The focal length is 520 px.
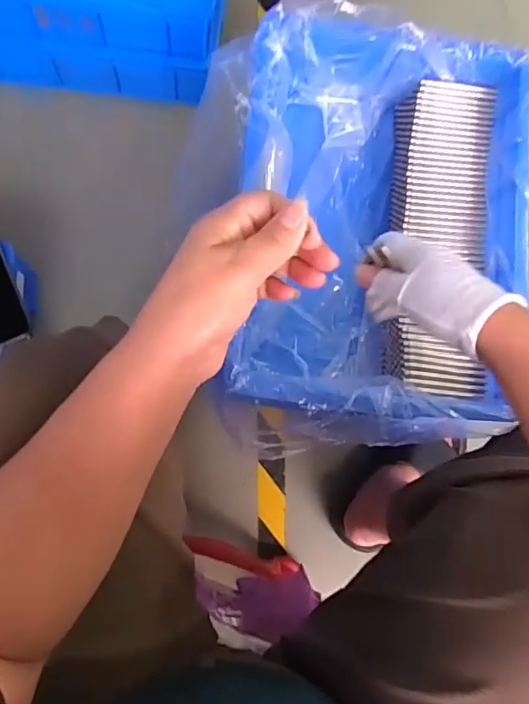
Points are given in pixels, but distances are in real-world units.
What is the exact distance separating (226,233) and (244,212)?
0.020 metres

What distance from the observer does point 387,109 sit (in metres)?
0.650

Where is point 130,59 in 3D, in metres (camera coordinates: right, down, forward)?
(-0.202, -0.441, 0.763)

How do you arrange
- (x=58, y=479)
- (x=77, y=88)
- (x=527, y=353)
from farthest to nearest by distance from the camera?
1. (x=77, y=88)
2. (x=527, y=353)
3. (x=58, y=479)

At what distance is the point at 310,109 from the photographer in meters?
0.634

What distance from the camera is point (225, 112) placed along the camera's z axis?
1.781 ft

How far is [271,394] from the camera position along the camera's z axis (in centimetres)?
49.7

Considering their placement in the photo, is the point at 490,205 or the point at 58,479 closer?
the point at 58,479

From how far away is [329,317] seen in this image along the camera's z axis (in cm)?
62.5

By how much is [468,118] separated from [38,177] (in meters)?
0.717

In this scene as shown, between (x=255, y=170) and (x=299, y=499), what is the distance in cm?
49.3

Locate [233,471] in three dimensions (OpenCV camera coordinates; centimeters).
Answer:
(-4.8, 17.9, 77.9)

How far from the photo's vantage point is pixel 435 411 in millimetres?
501

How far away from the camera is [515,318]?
0.352m

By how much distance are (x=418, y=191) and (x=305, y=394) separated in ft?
0.930

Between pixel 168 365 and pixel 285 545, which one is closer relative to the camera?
pixel 168 365

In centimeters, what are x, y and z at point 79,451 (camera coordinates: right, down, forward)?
(-9.6, 5.2, 26.6)

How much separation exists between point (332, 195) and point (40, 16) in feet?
1.523

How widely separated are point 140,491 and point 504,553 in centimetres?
27.8

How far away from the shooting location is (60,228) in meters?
0.936

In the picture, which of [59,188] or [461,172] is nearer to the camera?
[461,172]

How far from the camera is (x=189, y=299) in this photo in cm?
26.7

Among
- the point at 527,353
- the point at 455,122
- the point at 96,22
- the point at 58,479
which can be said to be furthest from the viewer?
the point at 96,22
